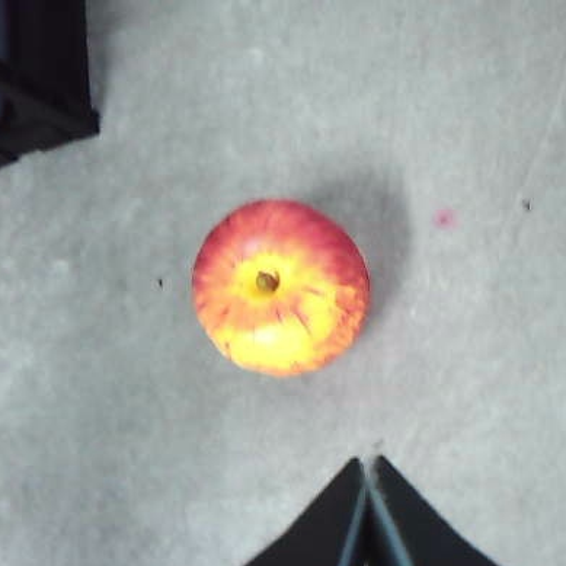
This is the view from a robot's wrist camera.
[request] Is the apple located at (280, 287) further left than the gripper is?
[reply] Yes
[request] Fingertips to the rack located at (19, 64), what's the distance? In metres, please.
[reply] It's 0.332 metres.
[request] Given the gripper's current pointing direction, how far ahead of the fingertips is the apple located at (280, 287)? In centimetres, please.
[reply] 14.1 centimetres along the approach axis.
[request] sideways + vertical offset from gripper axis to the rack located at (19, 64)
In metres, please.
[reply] Move 0.184 metres to the left and 0.086 metres up.
